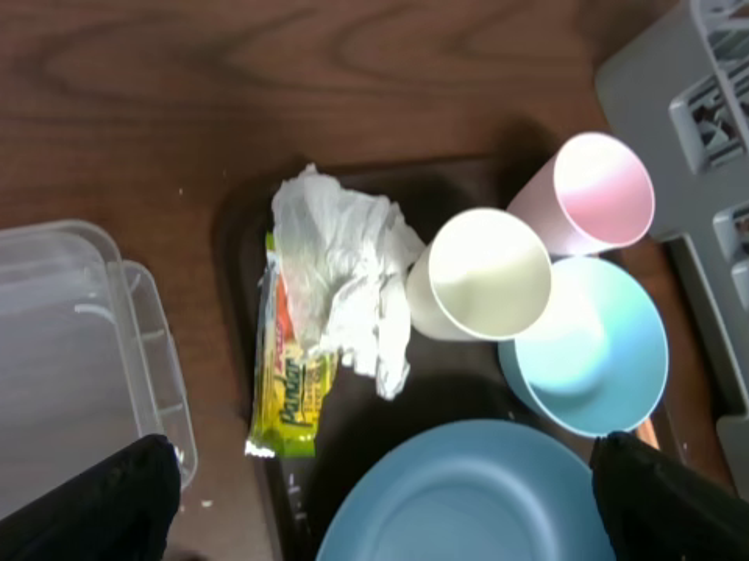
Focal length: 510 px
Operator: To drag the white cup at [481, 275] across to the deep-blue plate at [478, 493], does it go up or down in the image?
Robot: down
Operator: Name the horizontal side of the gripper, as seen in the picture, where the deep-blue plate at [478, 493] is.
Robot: right
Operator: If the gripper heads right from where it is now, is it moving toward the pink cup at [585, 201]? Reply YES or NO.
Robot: YES
